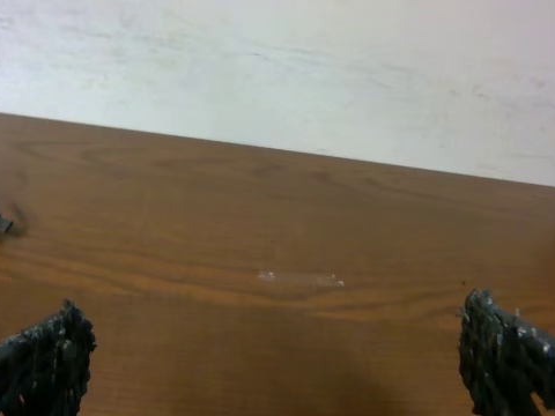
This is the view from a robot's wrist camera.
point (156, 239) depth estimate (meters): 0.38
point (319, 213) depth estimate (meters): 0.46
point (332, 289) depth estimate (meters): 0.35
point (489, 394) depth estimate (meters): 0.08
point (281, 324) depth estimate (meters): 0.31
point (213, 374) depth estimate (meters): 0.26
